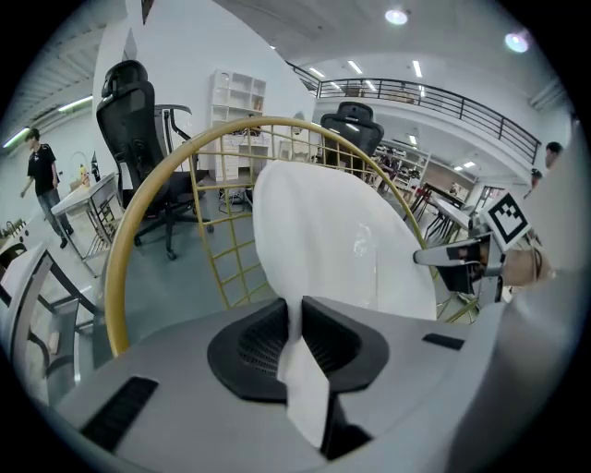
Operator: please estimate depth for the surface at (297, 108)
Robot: 2683 mm
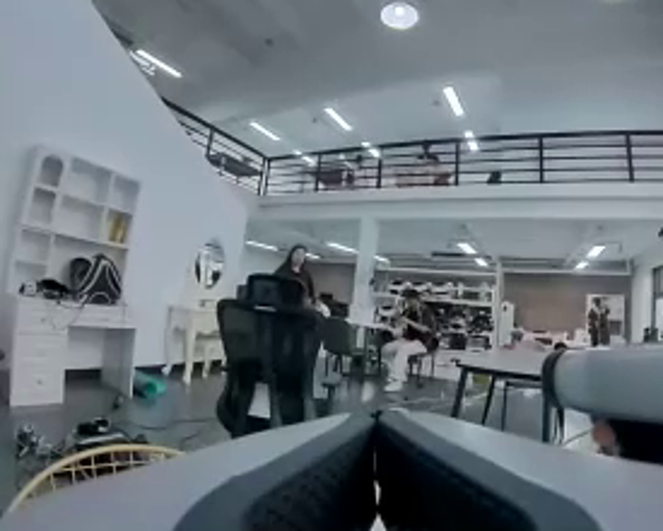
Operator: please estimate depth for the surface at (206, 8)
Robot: 5545 mm
